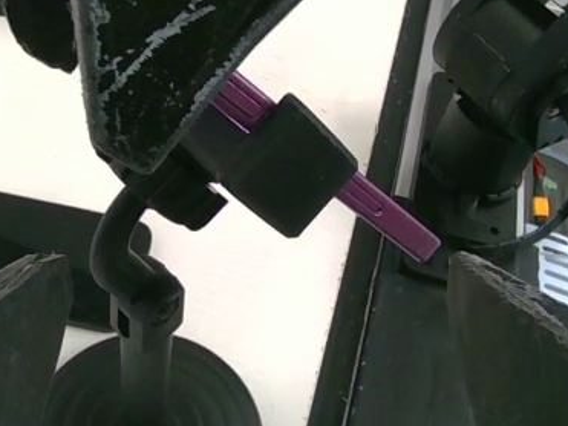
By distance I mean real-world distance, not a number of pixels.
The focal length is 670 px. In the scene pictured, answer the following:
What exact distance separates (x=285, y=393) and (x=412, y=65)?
29.5 cm

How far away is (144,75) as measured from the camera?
0.364ft

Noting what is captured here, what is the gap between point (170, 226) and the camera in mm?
394

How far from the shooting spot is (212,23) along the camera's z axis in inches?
4.32

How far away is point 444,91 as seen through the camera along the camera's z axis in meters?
0.505

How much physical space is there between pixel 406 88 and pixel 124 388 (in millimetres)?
329

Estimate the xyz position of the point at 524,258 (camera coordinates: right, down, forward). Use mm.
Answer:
(148, 27, 415)

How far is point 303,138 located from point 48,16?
0.069 metres

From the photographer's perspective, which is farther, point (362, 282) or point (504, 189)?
point (504, 189)

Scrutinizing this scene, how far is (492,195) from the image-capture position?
1.396ft

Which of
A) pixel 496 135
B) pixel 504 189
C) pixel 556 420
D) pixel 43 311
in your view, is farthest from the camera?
pixel 504 189

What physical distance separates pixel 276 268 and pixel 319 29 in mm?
236

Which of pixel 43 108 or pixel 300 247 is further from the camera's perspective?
pixel 43 108

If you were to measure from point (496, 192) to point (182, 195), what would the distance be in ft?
0.947

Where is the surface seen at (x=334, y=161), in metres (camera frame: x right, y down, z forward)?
(0.013, -0.014, 0.177)

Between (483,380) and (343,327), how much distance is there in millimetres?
246

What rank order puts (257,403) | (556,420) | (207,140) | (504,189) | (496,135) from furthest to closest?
(504,189) → (496,135) → (257,403) → (207,140) → (556,420)

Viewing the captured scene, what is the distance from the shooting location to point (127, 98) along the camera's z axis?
0.369ft

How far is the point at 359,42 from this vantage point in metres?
0.535

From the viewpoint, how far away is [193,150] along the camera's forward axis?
175mm

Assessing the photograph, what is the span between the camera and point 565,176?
18.68 inches

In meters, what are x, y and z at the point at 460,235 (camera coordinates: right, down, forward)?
(0.106, 0.013, 0.407)

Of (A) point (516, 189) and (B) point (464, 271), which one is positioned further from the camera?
(A) point (516, 189)
